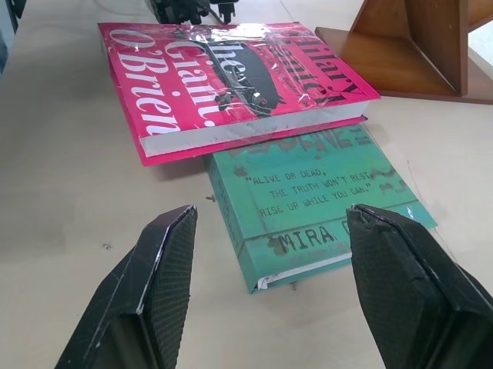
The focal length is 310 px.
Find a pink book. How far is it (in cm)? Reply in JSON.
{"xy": [202, 90], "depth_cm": 25.4}
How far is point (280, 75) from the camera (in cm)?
28.8
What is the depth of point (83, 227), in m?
0.225
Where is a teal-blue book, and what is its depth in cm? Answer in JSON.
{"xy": [285, 191], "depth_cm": 24.3}
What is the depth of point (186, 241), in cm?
9.0
